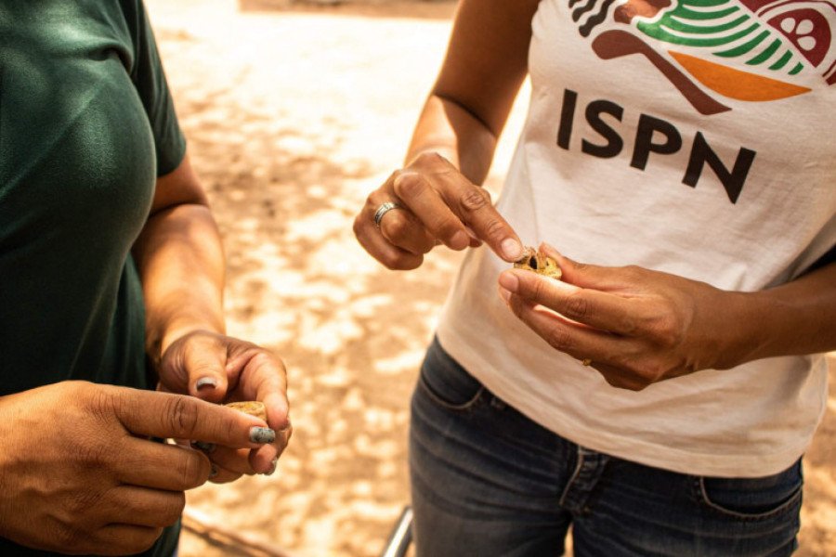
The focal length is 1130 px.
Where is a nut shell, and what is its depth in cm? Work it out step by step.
Position in the image: (539, 264)
Opposite edges: (520, 257), (562, 273)
Apparent size = √((562 − 520)² + (273 − 257)²) = 45 px
Actual size ≈ 3.2 cm
Distance = focal length × actual size / apparent size = 1130 × 3.2 / 45 = 80.4 cm
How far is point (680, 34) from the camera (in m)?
0.789
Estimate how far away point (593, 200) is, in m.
0.841
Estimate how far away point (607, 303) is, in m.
0.737
